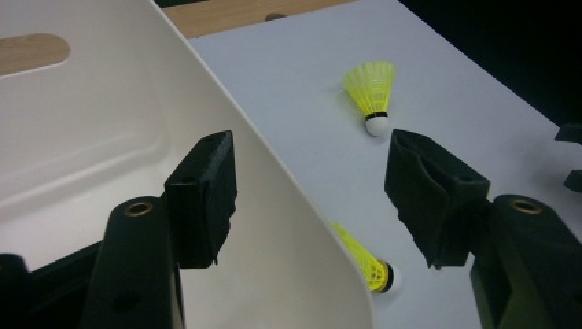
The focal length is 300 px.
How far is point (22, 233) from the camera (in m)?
0.222
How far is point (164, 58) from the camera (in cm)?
19.8
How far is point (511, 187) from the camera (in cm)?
37.1
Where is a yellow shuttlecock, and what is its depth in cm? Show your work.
Location: (368, 78)
Opposite edges: (348, 94), (389, 99)
Span in the image = √((389 − 348)² + (99 − 94)²) = 41 px
Actual span ≈ 4.9 cm
Distance from the camera = focal length × actual span ÷ span in the image = 300 × 4.9 ÷ 41 = 35.9 cm
